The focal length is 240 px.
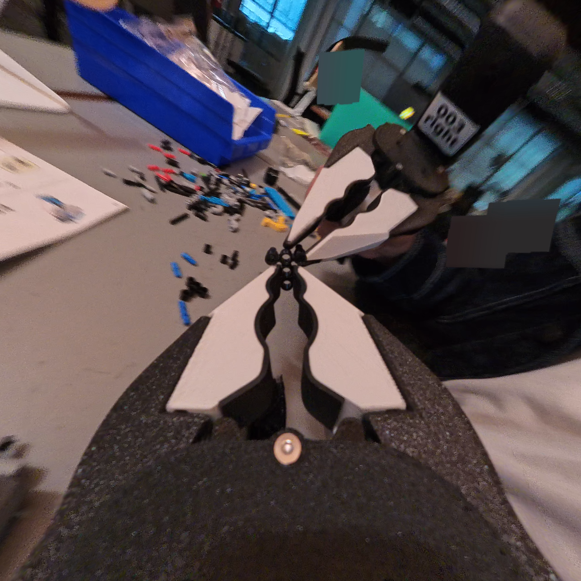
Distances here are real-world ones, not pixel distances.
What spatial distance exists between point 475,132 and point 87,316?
0.304 m

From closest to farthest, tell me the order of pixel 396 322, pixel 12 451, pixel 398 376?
pixel 398 376 < pixel 12 451 < pixel 396 322

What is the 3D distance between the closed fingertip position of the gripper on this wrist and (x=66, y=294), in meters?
0.164

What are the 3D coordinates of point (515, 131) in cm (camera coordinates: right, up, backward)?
(422.7, 297.8, -457.3)

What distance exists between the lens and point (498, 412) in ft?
0.712

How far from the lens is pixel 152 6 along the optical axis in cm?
32.2

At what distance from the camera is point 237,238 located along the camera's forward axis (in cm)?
32.3

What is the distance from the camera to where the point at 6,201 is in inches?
7.68

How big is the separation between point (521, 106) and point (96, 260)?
6760mm

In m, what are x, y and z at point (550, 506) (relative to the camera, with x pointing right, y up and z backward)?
(0.168, -0.140, -0.158)

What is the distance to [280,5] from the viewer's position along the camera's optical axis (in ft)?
14.766

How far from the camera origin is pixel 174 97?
1.246 ft

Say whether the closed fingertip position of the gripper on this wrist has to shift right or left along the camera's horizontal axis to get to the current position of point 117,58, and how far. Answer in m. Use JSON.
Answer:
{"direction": "left", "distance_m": 0.262}

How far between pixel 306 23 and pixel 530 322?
6948 mm

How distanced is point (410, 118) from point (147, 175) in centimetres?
566.2

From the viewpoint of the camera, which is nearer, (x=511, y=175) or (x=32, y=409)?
(x=32, y=409)

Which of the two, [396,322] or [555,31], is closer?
[555,31]

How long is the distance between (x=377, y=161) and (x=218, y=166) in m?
0.341

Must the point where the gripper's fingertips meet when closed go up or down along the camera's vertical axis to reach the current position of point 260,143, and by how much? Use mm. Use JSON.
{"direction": "up", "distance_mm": 295}

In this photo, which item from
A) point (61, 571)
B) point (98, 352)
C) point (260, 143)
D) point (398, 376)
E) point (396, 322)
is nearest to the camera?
point (61, 571)

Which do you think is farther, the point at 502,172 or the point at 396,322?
the point at 502,172

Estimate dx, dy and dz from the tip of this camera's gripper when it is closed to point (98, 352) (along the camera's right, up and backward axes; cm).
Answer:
(-12.7, -5.6, -0.9)

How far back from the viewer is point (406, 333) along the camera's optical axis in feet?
1.142

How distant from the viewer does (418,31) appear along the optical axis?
4.497m

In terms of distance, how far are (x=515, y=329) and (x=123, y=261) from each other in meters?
0.391

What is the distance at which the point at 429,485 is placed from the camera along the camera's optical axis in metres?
0.046

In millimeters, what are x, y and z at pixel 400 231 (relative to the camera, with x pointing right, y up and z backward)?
(75, 40, -165)
